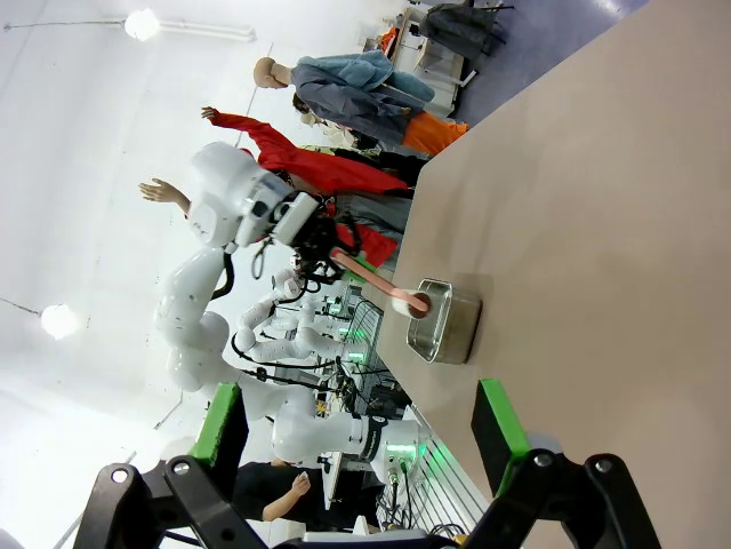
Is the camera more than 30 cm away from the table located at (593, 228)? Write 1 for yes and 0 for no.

1

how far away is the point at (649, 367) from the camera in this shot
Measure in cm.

I'd estimate 27.6 cm.

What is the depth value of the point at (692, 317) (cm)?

It's roughly 24.3 cm from the lens.

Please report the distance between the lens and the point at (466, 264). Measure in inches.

28.5 in or so.

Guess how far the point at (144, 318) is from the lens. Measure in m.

It's 4.457 m away.

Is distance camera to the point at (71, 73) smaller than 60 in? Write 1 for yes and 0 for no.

0

